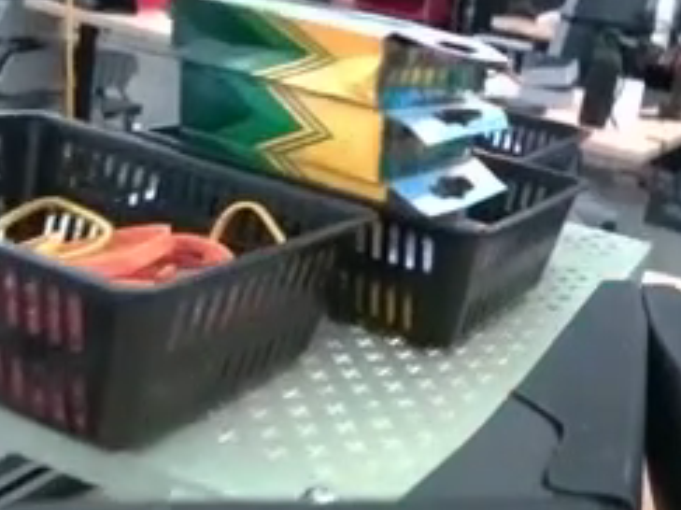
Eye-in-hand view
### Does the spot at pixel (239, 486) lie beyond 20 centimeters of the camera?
yes

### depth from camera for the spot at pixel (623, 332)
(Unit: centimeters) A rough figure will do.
9 centimeters or so.

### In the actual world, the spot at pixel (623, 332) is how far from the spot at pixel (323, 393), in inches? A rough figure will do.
9 inches or so.

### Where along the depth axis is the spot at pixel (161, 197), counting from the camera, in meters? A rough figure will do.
0.35 meters or so.

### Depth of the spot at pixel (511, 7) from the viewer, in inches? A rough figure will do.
I'd estimate 173 inches.

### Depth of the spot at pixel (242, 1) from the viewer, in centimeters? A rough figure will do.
It's about 36 centimeters away.

